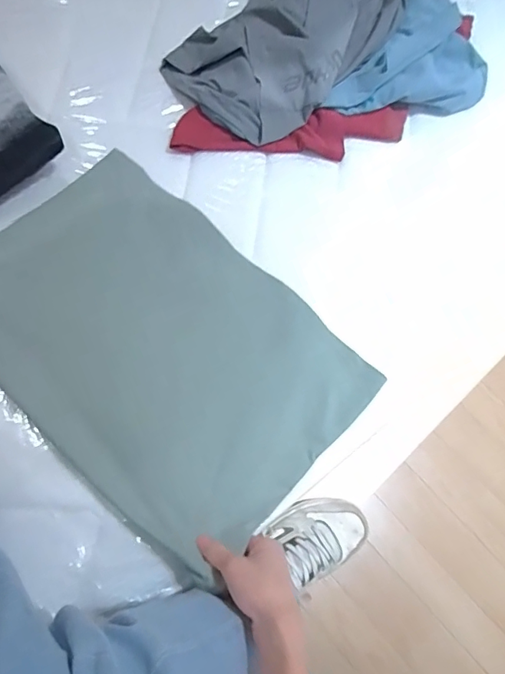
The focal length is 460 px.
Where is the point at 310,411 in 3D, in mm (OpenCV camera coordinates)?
(64, 86, 525)

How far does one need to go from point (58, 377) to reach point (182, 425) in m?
0.156

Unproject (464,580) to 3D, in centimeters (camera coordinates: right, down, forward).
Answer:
(45.8, 53.3, 100.6)

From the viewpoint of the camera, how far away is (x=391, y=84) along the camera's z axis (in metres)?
0.690

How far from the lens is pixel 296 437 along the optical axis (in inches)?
20.22

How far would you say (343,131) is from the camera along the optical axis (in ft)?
2.213

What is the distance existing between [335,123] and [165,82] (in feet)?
0.813

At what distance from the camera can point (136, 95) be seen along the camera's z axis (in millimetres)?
662

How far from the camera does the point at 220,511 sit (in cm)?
46.7

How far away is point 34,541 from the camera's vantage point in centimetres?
43.8

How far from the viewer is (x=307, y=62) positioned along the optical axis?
2.085 feet

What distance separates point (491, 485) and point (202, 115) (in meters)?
0.997

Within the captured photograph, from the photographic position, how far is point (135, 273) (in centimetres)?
54.9

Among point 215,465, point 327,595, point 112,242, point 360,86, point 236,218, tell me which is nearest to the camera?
point 215,465

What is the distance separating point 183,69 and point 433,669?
3.903 feet

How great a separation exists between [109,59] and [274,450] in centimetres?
60.1

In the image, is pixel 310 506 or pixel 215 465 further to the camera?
pixel 310 506

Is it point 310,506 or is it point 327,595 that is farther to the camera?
point 327,595

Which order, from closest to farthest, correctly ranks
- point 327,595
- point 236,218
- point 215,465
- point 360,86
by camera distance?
point 215,465 → point 236,218 → point 360,86 → point 327,595

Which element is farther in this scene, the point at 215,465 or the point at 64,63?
the point at 64,63

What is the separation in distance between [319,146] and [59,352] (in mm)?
447

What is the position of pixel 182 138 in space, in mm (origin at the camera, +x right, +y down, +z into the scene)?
(-98, -268, 636)

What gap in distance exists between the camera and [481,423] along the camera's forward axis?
43.27 inches
